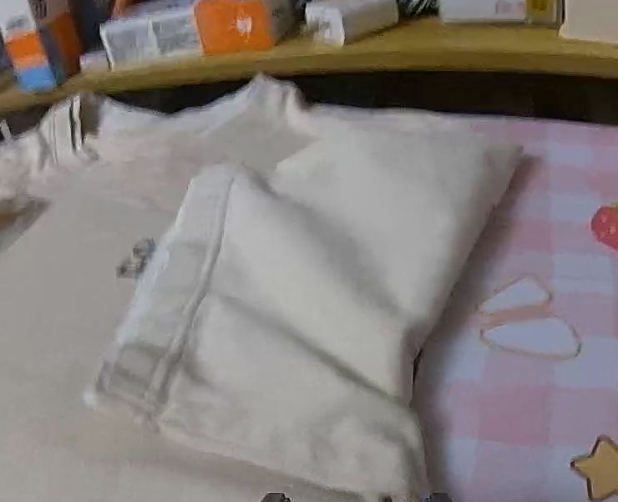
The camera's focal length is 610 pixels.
Q1. What distance is the surface at 271,23 from the camera at (cm)? Round it.
A1. Around 43 cm.

Q2. Distance from the surface at 271,23 to the surface at 119,418 (cm)? Round it.
A2. Around 31 cm.

Q3. For this image, is the camera closer to the surface at 119,418 or not, when compared with the surface at 224,53?
A3. Yep.

Q4. The surface at 544,126 and the surface at 343,385: which one is nearer to the camera?
A4. The surface at 343,385.

Q5. distance from the surface at 458,409 to the surface at 544,126 (cm)? Round it.
A5. Around 22 cm.

